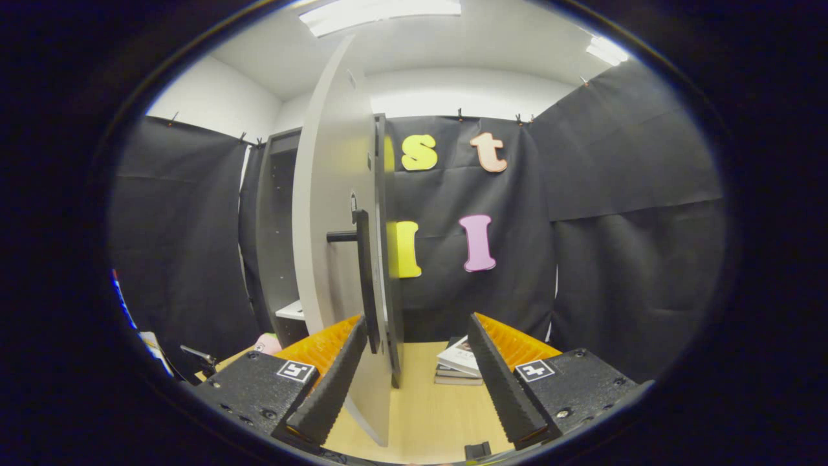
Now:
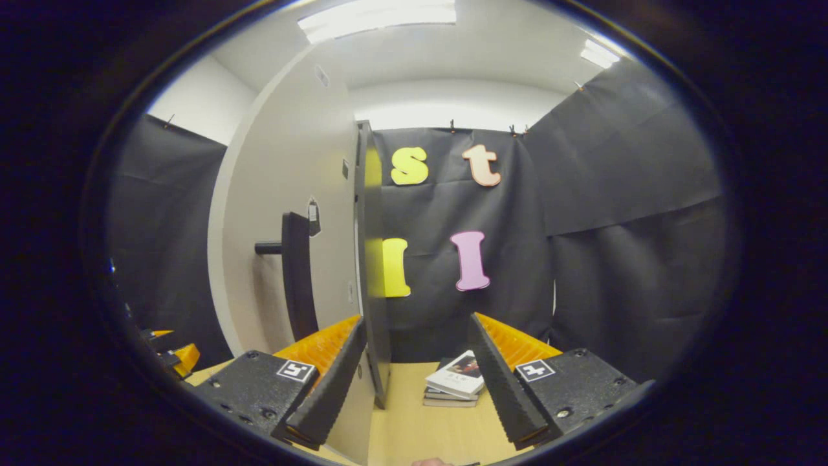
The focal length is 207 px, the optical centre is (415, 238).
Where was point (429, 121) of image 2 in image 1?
[437, 109]
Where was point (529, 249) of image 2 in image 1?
[533, 233]
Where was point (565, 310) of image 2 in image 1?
[566, 294]
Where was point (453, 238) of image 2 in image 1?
[461, 221]
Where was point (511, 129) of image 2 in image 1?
[517, 118]
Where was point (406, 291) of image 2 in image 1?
[417, 272]
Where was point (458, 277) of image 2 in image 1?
[466, 259]
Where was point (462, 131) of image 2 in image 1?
[470, 119]
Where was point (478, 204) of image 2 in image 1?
[485, 189]
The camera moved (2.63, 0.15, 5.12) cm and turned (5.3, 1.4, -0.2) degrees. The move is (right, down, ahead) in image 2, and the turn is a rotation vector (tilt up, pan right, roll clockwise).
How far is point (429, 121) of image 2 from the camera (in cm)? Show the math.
Same point in image 1: (437, 109)
Lens distortion: too large to triangulate
Estimated depth ≈ 110.9 cm
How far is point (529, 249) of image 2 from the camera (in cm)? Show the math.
Same point in image 1: (533, 233)
Lens distortion: too large to triangulate
Estimated depth ≈ 85.6 cm
